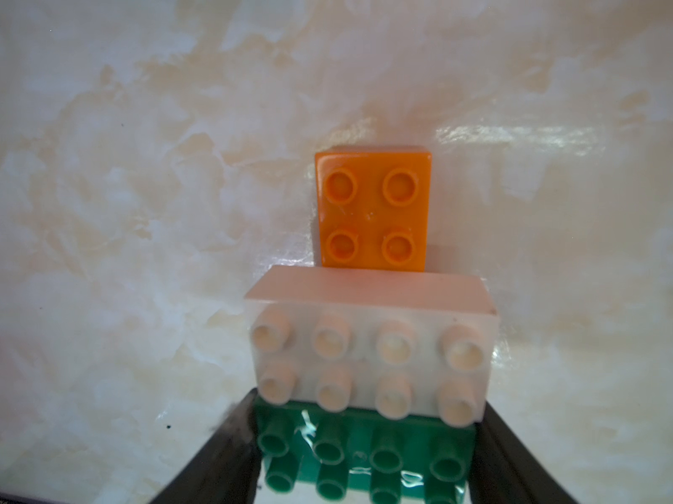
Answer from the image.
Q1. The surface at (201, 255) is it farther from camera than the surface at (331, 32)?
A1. yes

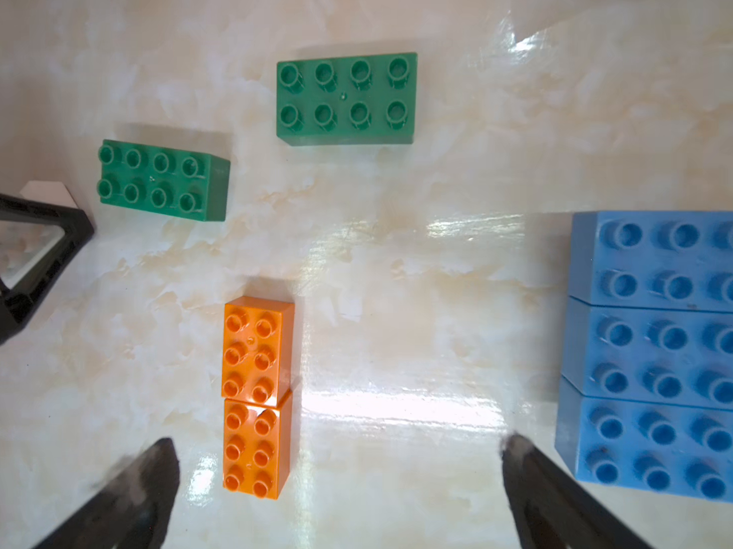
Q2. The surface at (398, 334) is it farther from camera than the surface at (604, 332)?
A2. yes

